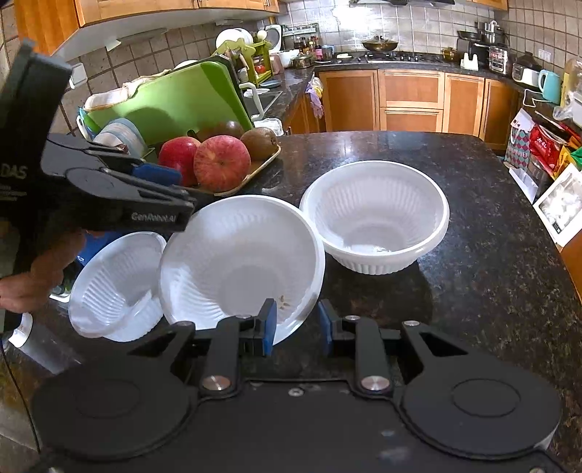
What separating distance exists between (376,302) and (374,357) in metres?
0.161

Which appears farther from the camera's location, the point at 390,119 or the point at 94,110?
the point at 390,119

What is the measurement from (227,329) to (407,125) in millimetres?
2544

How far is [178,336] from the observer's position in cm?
7.7

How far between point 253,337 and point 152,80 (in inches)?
20.89

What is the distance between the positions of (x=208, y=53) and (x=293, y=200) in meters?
1.714

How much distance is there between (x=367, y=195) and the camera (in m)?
0.258

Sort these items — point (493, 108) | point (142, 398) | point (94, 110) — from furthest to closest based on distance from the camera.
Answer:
point (493, 108)
point (94, 110)
point (142, 398)

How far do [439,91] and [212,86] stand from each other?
7.290 ft

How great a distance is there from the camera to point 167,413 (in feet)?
0.138

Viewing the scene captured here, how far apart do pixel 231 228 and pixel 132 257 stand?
0.482 feet

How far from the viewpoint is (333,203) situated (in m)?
0.253

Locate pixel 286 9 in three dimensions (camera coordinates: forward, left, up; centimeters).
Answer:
(199.5, 12.1, 229.9)

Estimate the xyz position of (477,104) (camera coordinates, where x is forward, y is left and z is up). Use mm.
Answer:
(1822, -1599, 1197)

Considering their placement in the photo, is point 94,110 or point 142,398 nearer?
point 142,398

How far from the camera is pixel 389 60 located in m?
1.844

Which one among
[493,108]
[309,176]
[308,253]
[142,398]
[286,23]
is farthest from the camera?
[286,23]

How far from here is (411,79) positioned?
72.76 inches

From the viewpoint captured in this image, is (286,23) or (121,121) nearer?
(121,121)

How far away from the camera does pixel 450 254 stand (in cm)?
23.8

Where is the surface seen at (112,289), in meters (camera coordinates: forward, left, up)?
(0.246, 0.206, -0.056)

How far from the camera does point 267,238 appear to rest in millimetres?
187

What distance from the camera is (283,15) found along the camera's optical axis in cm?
205.5
